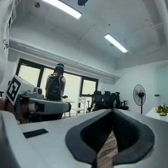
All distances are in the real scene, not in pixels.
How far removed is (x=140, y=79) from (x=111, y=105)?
1.791m

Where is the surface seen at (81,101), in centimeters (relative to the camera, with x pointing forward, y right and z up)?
(305.4, -10.2, -70.3)

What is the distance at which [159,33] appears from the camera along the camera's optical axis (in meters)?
1.388

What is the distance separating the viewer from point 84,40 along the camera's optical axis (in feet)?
10.046

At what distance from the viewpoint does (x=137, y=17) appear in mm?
1303

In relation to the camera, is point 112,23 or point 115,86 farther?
point 115,86

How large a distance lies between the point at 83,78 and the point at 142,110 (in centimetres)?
303.5

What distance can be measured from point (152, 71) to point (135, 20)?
2210mm

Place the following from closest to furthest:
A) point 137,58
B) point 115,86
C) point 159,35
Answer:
1. point 159,35
2. point 137,58
3. point 115,86

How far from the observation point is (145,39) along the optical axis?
196.7cm

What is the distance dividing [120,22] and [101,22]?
0.666 meters

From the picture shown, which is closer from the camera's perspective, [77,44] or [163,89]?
[163,89]

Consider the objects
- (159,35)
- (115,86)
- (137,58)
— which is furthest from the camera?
(115,86)

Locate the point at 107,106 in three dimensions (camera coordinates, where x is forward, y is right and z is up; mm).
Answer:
(2703, 847, -886)

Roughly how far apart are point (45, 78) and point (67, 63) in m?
0.995

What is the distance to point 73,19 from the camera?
2.093m

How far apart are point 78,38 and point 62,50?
0.920 meters

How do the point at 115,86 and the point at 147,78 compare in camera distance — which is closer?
the point at 147,78

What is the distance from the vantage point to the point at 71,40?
286.0 centimetres

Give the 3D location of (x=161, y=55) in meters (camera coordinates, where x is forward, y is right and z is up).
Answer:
(1.754, 3.133, 1.140)

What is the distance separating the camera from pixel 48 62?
278.9cm

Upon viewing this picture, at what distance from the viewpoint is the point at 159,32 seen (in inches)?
54.42

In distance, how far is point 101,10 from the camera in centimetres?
156.5
